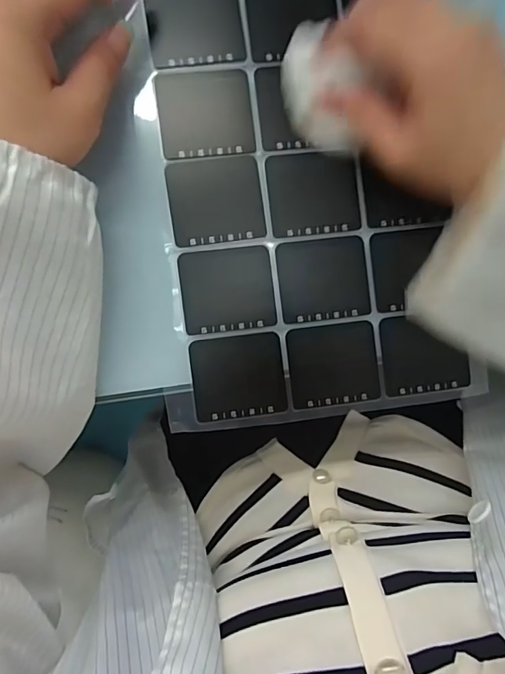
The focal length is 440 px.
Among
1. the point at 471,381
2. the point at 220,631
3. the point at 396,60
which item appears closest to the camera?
the point at 396,60

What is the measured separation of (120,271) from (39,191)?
0.069 metres

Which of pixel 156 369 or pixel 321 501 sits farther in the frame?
pixel 321 501

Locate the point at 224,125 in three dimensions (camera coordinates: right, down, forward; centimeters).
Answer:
(-1.6, -12.8, 26.9)

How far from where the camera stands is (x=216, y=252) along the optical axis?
0.881 ft

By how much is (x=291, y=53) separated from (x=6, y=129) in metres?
0.153

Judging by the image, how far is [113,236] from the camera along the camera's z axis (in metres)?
0.270

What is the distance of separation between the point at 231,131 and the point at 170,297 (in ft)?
0.354

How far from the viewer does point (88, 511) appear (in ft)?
1.566

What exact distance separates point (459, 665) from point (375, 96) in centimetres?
28.1

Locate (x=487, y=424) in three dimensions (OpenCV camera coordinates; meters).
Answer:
(0.201, 0.074, 0.359)

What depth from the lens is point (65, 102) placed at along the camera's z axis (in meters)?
0.215

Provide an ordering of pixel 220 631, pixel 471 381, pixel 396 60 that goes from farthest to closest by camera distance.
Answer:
pixel 471 381 → pixel 220 631 → pixel 396 60

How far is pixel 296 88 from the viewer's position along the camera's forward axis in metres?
0.254

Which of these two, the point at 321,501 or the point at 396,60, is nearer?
the point at 396,60

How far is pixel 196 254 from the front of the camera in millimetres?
267

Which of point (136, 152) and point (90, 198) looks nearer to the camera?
point (90, 198)

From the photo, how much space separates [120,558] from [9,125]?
0.278 meters

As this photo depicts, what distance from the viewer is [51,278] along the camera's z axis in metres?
0.226

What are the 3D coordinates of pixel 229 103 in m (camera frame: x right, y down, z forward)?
(-0.013, -0.141, 0.269)

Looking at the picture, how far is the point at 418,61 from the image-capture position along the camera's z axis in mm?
199

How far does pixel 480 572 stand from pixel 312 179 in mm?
245

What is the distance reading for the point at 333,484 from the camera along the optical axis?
0.332m
